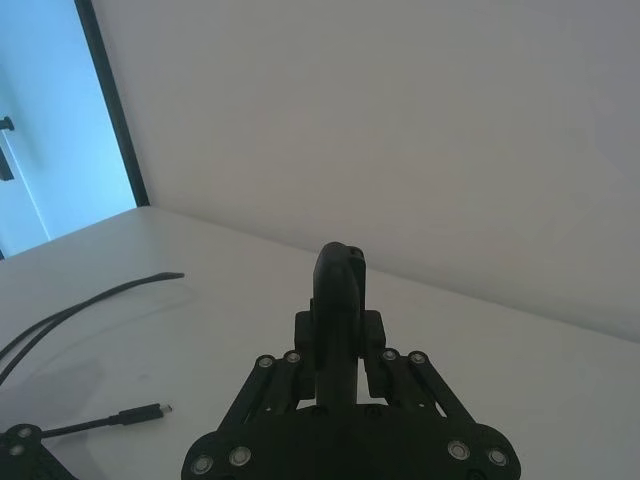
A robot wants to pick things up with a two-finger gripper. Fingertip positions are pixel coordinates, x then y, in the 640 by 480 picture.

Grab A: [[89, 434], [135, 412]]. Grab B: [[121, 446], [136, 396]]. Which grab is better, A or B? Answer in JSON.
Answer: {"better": "B", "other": "too_narrow"}

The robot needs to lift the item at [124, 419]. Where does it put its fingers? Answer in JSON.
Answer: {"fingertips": [[107, 439], [120, 406]]}

